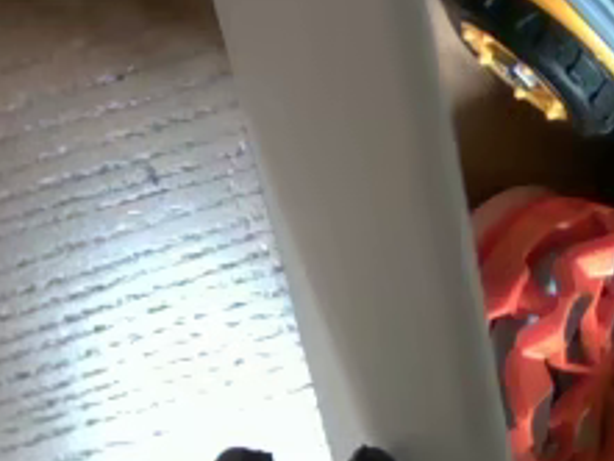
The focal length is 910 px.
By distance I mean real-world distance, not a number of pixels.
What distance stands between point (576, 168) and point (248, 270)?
0.062m

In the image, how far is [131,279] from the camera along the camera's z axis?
0.159m

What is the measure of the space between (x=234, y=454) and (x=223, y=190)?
0.240 feet

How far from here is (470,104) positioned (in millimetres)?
156

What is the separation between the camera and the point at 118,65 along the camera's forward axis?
0.146 m

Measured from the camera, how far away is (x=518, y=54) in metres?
0.139

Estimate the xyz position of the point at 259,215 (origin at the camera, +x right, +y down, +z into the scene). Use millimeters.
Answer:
(-9, -3, 161)

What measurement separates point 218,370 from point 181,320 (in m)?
0.012

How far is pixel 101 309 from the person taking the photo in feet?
0.525

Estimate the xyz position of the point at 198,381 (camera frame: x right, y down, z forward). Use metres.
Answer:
(-0.020, 0.028, 0.169)

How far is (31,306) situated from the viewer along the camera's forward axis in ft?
0.515

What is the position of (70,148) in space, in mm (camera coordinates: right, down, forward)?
(-40, -14, 149)

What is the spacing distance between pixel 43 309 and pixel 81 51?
0.150ft

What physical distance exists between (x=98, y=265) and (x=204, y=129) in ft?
0.099

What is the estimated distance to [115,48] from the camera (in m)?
0.145

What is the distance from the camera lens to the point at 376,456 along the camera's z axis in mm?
91

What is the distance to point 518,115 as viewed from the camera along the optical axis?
15.7cm
